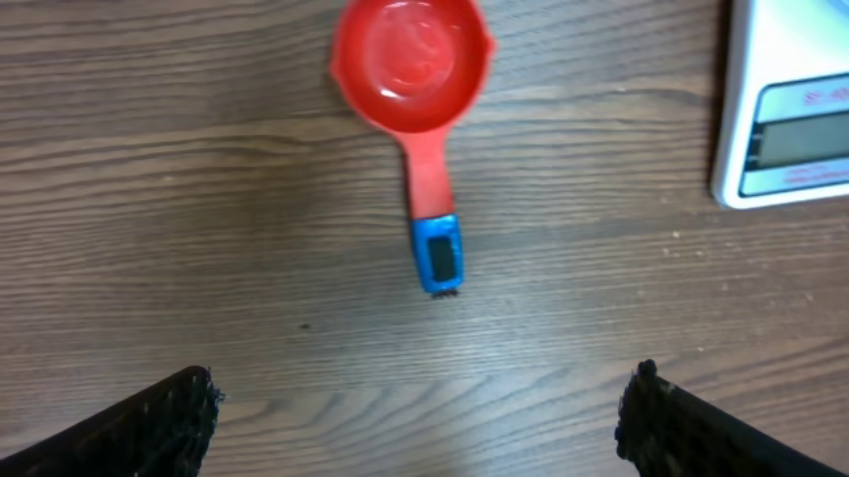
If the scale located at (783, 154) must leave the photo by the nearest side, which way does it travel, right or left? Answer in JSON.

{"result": "right"}

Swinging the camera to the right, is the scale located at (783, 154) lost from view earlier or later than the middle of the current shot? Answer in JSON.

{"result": "later"}

